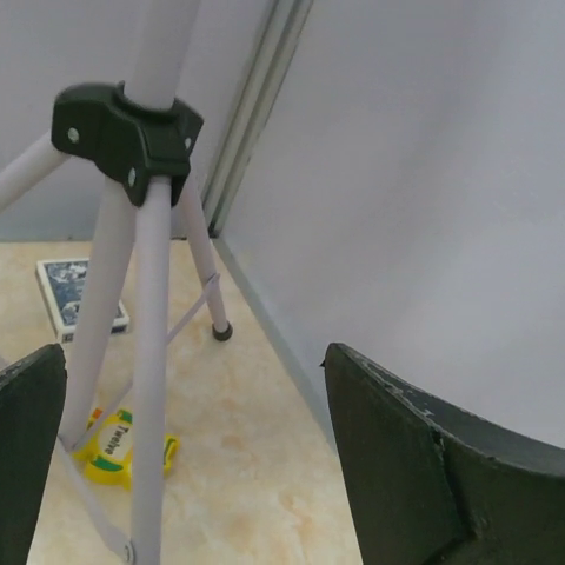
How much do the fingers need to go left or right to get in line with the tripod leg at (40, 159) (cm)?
Left 6.5 centimeters.

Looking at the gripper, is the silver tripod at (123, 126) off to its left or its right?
Left.

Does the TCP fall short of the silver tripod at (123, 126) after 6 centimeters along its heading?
Yep.

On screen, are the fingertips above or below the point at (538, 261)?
Below.

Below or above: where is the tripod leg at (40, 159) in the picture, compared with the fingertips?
Above.

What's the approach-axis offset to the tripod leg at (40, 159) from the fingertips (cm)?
Approx. 9.4 centimeters.

